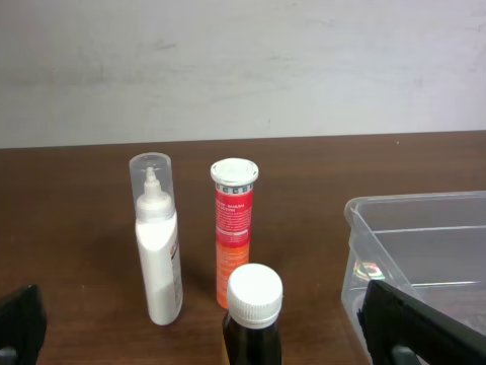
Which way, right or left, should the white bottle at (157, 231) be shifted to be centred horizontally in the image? Right.
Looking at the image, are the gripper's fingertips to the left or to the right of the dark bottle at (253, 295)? Left.
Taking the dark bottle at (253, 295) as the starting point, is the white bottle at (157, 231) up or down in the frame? Up.
